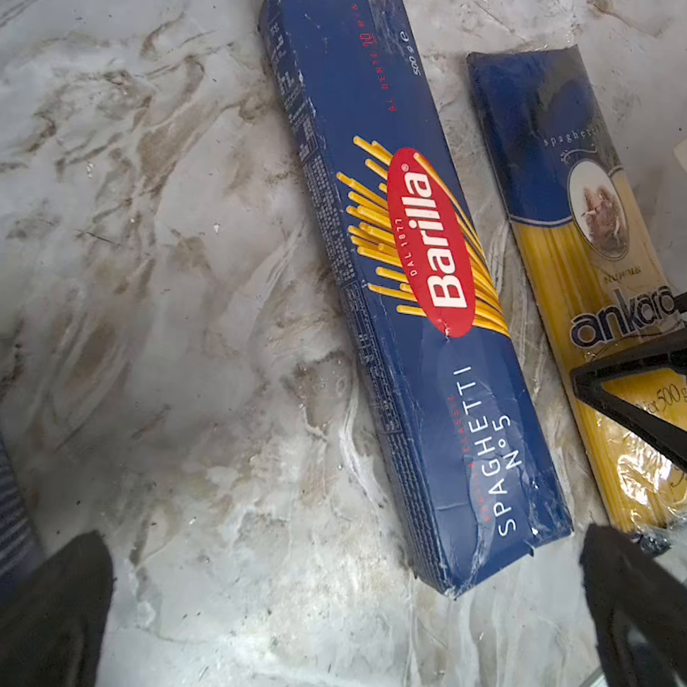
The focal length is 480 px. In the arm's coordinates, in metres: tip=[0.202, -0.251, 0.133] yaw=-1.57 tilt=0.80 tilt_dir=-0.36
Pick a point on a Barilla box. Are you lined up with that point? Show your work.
Barilla box: pixel (463, 443)
Spot straight below the gripper: (254, 484)
Error right in the image: about 0.081 m
Error up in the image: about 0.016 m
Image right, in the arm's axes = (cos(yaw), sin(yaw)) = (cos(-1.57), sin(-1.57)) = (0.001, -1.000)
Image up, in the arm's axes = (-sin(yaw), cos(yaw)) = (1.000, 0.001)
Move = error right * image right + error up * image up = 0.081 * (0.001, -1.000) + 0.016 * (1.000, 0.001) = (0.016, -0.081) m
New position = tip + move = (0.202, -0.251) + (0.016, -0.081) = (0.218, -0.332) m
Length of the move = sqrt(0.016^2 + (-0.081)^2) = 0.083 m
Lined up (within 0.02 m)? 0.083 >= 0.02, so no
